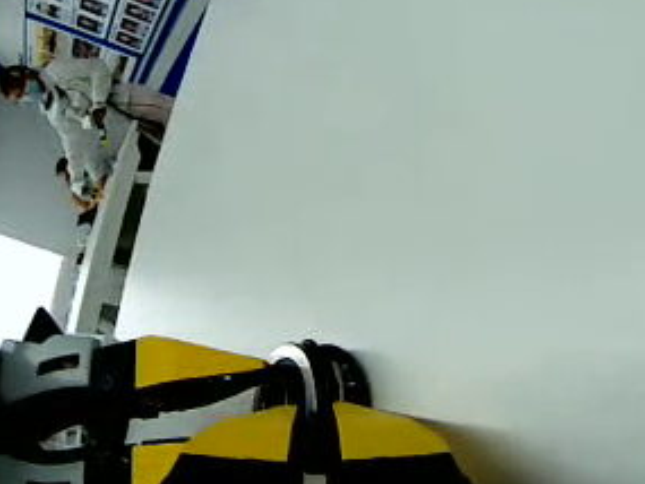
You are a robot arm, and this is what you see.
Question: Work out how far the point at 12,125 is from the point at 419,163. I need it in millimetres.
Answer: 4573 mm

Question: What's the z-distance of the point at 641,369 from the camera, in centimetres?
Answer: 7.1 cm

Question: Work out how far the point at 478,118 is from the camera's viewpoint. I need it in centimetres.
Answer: 12.7 cm

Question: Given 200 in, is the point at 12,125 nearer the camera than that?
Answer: Yes

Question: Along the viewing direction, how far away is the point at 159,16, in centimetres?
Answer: 279.8 cm

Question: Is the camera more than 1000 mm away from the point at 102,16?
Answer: Yes

